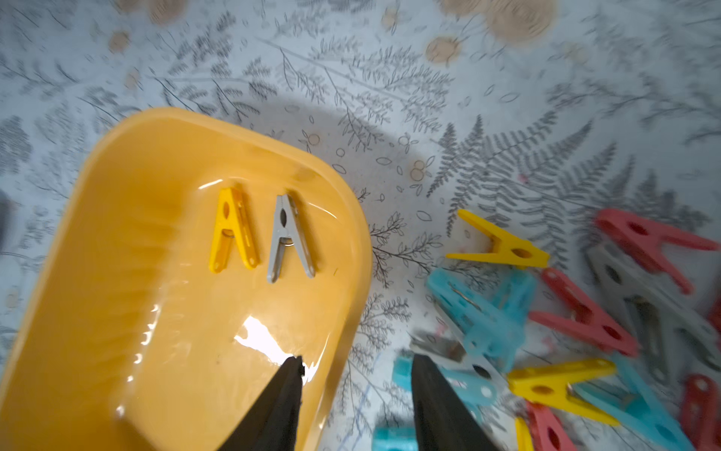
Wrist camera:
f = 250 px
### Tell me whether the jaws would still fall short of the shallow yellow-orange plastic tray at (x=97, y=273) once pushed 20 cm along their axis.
No

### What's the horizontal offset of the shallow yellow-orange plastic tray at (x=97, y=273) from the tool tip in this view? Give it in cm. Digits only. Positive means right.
-16.2

